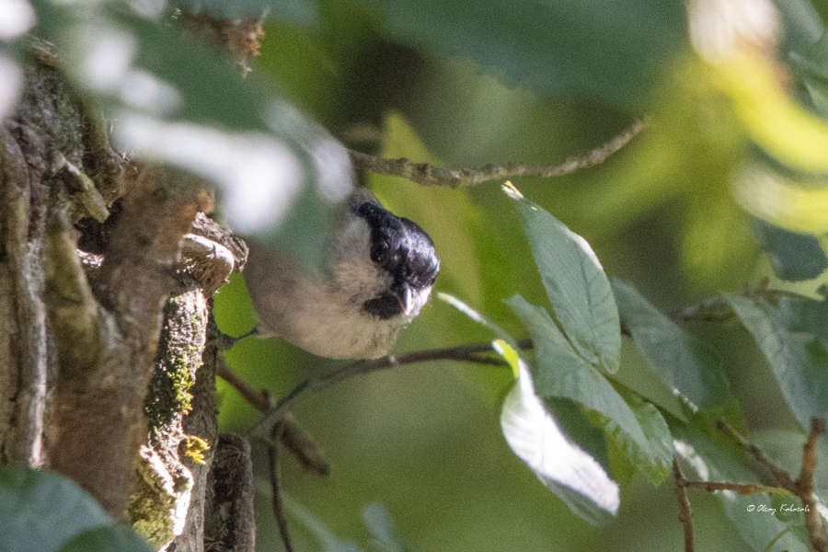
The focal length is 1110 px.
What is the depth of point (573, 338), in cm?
20.3
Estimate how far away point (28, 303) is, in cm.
17.6
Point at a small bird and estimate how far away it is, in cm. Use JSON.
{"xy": [347, 284], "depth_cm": 30.3}
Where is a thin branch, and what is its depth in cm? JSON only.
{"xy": [489, 170], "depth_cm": 22.6}
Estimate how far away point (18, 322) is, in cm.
17.6
